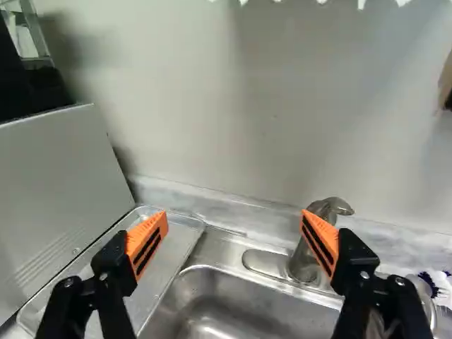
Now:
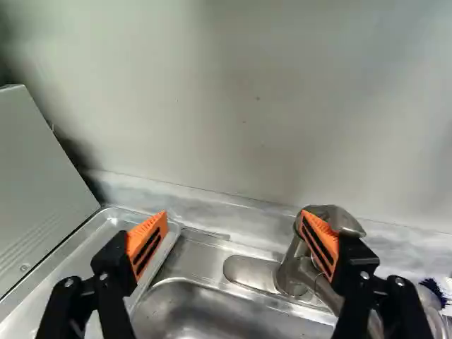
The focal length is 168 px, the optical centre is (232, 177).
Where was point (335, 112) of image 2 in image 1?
[335, 129]
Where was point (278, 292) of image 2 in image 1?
[290, 278]
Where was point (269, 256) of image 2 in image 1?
[280, 250]
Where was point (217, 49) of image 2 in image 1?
[246, 83]
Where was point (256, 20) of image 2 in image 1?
[275, 65]
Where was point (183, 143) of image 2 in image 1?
[212, 152]
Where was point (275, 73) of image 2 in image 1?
[289, 101]
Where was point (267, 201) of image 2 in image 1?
[280, 203]
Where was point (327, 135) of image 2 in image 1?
[329, 147]
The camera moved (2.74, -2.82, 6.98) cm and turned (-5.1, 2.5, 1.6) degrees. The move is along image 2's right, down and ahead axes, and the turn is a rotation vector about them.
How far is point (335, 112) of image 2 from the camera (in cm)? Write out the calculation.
Same point in image 1: (335, 129)
Lens distortion: small
With the camera's turn undone = (335, 129) rotated by (5.1, -2.5, -1.6) degrees = (327, 111)
Parallax in x = 327 - 335 = -8 px, too small to triangulate
Depth by eye ≈ 23.2 cm
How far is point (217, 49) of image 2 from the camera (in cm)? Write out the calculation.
Same point in image 1: (246, 83)
Lens distortion: small
With the camera's turn undone = (246, 83) rotated by (5.1, -2.5, -1.6) degrees = (236, 62)
Parallax in x = 236 - 217 = 19 px
Pixels from centre = 236 - 232 = 4 px
Depth = (focal length × move right - pixels from centre × move ahead) / parallax = (168 × 2.74 - 4 × 6.98) / 19 = (460.32 - 27.92) / 19 = 432.4 / 19 = 22.8 cm
